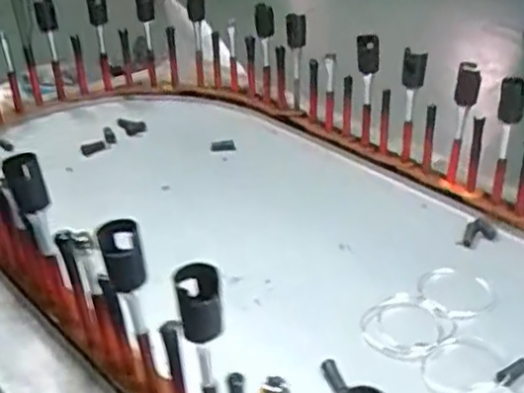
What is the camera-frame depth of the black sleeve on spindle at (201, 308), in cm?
64.4
